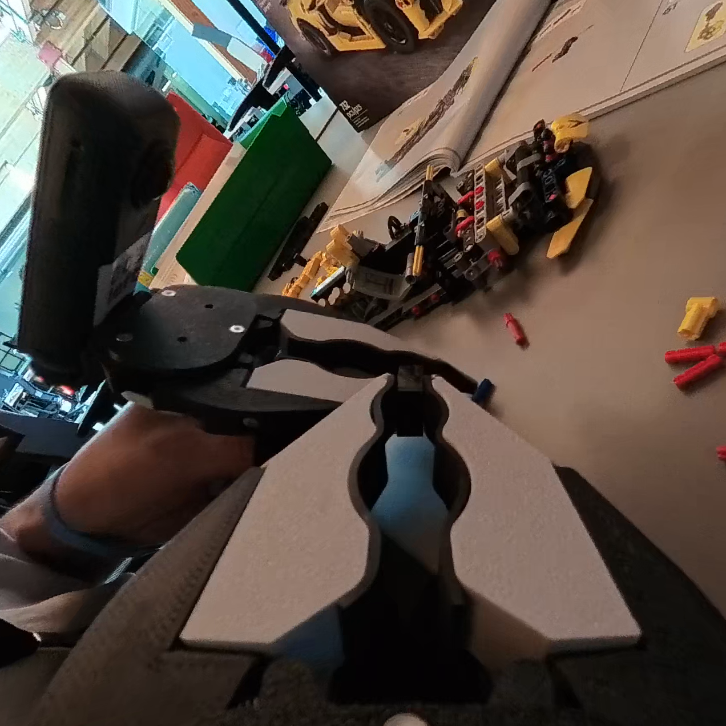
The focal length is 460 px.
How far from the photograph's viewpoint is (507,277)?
0.873 ft

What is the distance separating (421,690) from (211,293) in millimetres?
194

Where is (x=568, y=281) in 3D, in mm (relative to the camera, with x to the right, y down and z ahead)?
(105, -38, 226)

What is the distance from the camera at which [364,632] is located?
6.65 inches

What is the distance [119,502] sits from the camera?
0.782 feet

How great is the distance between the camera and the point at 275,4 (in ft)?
2.078

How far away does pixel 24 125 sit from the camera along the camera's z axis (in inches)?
229.97

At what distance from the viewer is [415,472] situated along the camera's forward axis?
0.228 meters

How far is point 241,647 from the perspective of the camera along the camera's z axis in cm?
6.0

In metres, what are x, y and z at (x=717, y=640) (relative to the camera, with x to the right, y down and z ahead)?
(0.049, 0.038, 0.053)

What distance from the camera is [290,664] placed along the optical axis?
56mm

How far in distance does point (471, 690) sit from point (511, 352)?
0.152 metres

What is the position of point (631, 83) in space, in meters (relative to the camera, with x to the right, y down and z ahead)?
(0.161, -0.160, 0.280)

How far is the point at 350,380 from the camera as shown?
19.8cm
